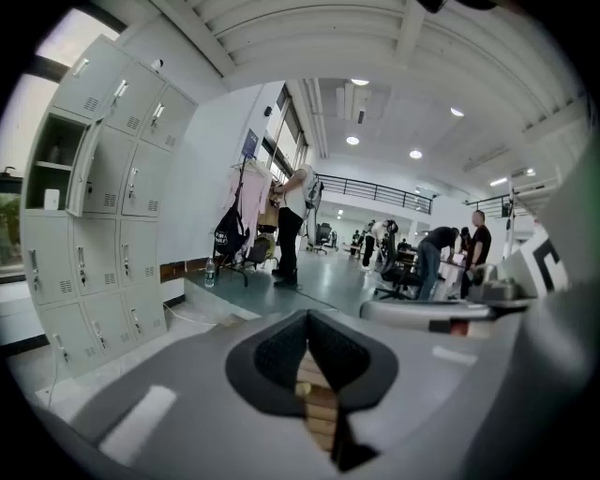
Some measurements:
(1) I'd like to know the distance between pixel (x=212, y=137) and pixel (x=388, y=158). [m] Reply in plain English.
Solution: roughly 6.04 meters
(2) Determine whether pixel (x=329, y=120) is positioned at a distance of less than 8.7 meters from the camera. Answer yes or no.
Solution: yes
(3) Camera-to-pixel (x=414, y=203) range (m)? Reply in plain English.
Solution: The depth is 4.61 meters.
